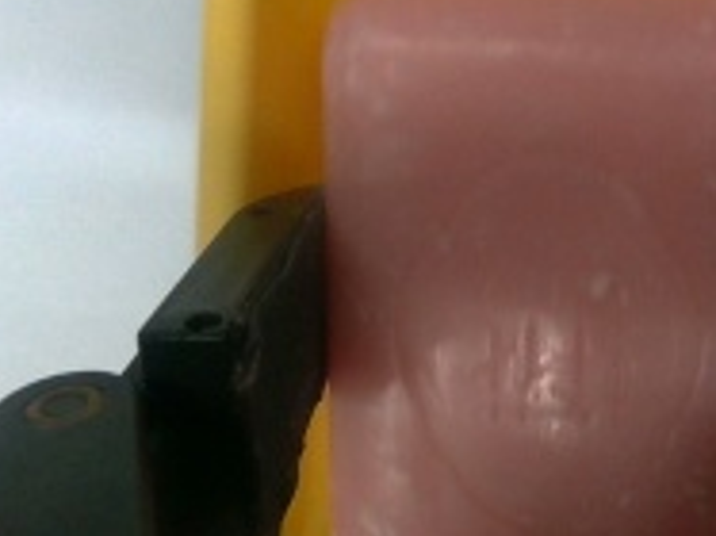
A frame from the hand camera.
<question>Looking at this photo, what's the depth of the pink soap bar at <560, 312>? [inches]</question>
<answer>around 2.9 inches</answer>
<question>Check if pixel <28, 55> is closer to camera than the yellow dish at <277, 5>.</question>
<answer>nope</answer>
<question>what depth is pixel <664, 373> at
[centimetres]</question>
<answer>around 7.4 centimetres</answer>
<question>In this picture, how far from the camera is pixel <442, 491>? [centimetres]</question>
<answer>around 8.4 centimetres</answer>
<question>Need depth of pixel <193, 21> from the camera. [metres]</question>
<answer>around 0.135 metres</answer>
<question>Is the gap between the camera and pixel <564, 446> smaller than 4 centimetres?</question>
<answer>nope</answer>
